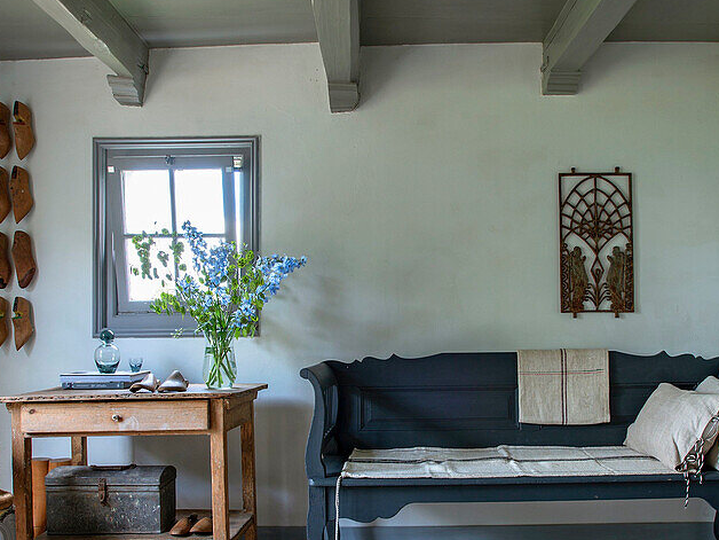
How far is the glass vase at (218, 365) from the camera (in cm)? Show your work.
Edge pixels: (217, 344), (217, 389)
Physical span ≈ 21.7 cm
Span in the image = 389 - 344 = 45 px
Focal length ≈ 670 px
Distance = focal length × physical span / span in the image = 670 × 21.7 / 45 = 323.1 cm
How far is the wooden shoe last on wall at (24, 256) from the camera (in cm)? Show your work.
Edge pixels: (18, 229), (28, 287)
Physical span ≈ 31.1 cm
Span in the image = √((28 - 18)² + (287 - 229)²) = 59 px
Distance = focal length × physical span / span in the image = 670 × 31.1 / 59 = 353.2 cm
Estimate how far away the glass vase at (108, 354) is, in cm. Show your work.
Edge pixels: (101, 330), (115, 372)
Physical span ≈ 20.7 cm
Span in the image = √((115 - 101)² + (372 - 330)²) = 44 px
Distance = focal length × physical span / span in the image = 670 × 20.7 / 44 = 315.2 cm
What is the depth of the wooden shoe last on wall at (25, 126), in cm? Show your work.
Edge pixels: (18, 100), (24, 159)
Physical span ≈ 31.9 cm
Span in the image = √((24 - 18)² + (159 - 100)²) = 59 px
Distance = focal length × physical span / span in the image = 670 × 31.9 / 59 = 362.3 cm
